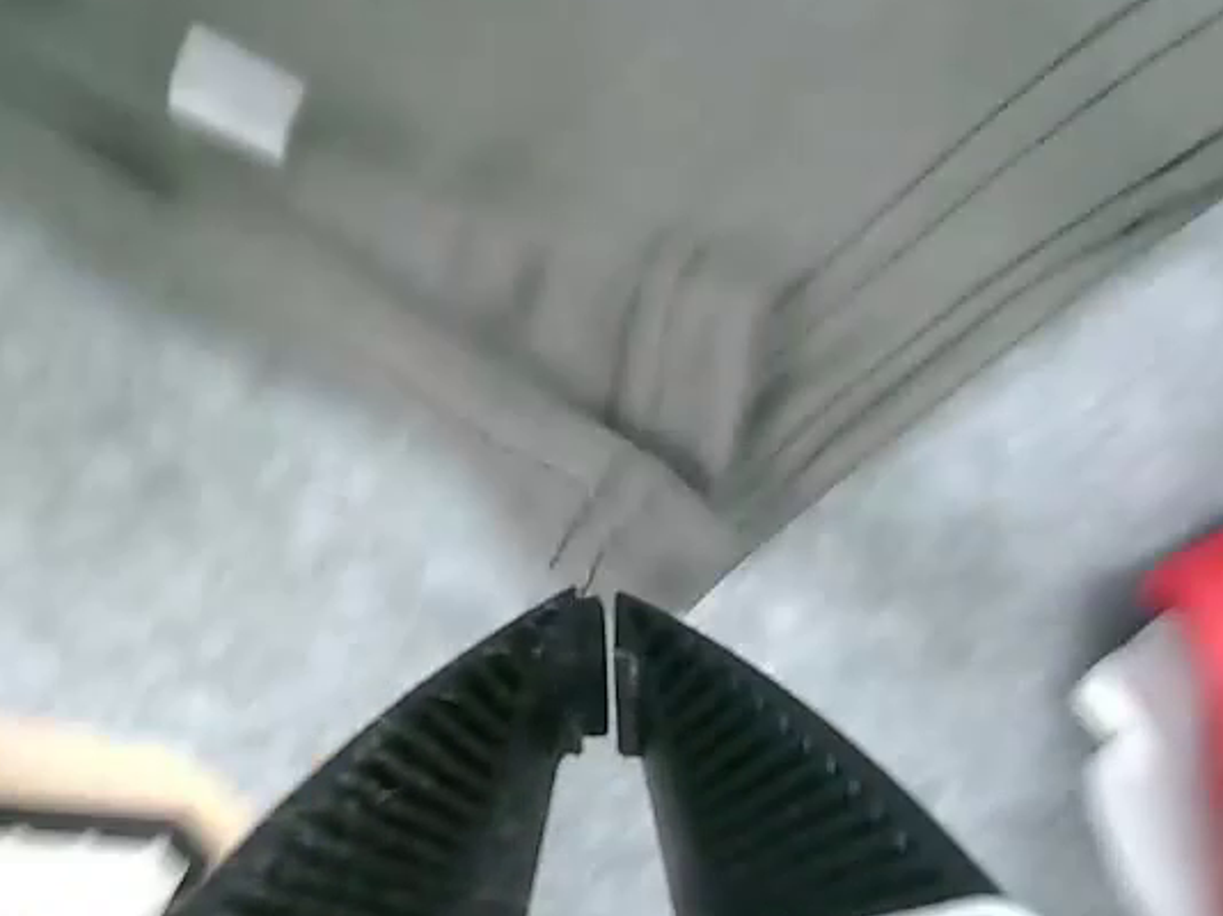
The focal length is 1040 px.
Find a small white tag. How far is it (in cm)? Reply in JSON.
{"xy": [234, 83], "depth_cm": 16.0}
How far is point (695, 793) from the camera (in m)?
0.10
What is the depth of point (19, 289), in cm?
17.5
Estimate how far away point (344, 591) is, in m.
0.20
